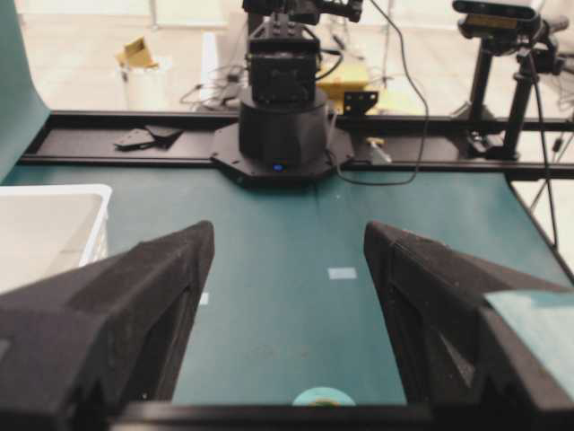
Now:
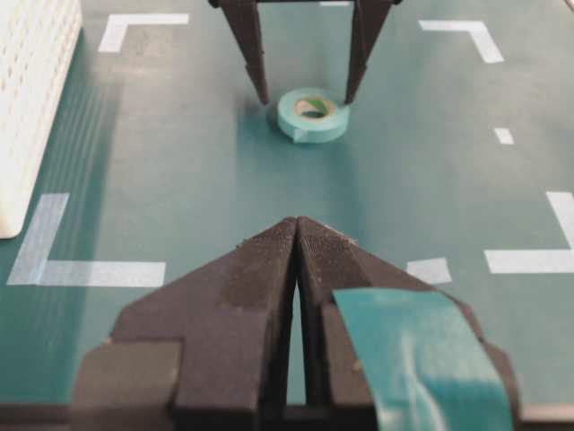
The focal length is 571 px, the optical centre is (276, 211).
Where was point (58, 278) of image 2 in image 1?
out of view
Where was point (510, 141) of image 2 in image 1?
out of view
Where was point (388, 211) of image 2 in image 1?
out of view
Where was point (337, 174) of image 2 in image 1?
out of view
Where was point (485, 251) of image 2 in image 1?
out of view
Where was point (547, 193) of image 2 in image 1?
out of view
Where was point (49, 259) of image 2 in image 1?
out of view
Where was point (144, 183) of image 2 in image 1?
out of view
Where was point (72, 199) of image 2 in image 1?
out of view
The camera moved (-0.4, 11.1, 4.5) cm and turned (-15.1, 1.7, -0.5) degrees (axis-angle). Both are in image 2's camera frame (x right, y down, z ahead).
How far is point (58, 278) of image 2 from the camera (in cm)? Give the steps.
Same point in image 1: out of view, so can't triangulate
Depth by eye ≈ 32.3 cm
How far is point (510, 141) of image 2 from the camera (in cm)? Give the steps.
Same point in image 1: out of view, so can't triangulate
Depth by eye ≈ 42.5 cm
